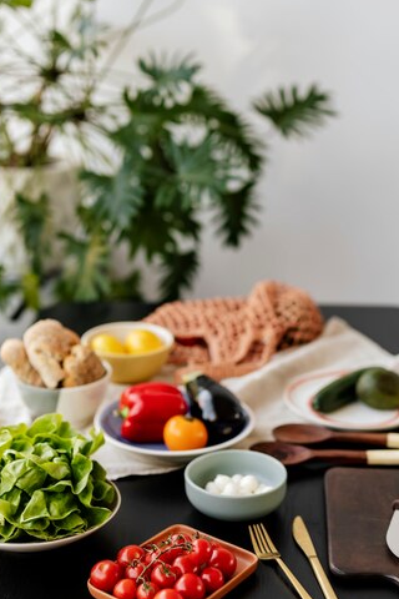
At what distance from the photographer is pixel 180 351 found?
176cm

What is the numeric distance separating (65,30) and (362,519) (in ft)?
6.24

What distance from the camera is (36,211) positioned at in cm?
232

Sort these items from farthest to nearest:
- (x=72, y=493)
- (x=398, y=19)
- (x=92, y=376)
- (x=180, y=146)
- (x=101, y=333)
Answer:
(x=398, y=19), (x=180, y=146), (x=101, y=333), (x=92, y=376), (x=72, y=493)

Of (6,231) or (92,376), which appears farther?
(6,231)

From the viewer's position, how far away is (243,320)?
181 centimetres

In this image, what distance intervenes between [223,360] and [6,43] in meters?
1.53

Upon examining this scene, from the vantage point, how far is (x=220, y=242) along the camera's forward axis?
2.97 meters

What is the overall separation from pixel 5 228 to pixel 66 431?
4.05 ft

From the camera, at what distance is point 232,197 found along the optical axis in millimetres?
2425

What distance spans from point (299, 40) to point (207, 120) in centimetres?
57

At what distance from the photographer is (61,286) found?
238cm

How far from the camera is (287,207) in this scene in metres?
2.90

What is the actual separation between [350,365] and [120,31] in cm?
141

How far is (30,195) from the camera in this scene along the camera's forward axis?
245 centimetres

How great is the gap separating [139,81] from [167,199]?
775 millimetres

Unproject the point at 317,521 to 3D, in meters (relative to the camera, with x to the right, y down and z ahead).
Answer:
(0.14, 0.26, 1.23)

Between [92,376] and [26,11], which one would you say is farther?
[26,11]

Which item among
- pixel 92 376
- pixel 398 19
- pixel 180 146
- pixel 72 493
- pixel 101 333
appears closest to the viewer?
pixel 72 493

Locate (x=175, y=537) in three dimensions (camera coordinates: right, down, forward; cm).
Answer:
(-3, 25, 111)

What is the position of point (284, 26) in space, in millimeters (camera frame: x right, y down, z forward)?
(229, -731, 2751)

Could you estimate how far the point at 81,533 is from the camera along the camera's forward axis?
111cm

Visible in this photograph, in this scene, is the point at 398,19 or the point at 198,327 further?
the point at 398,19
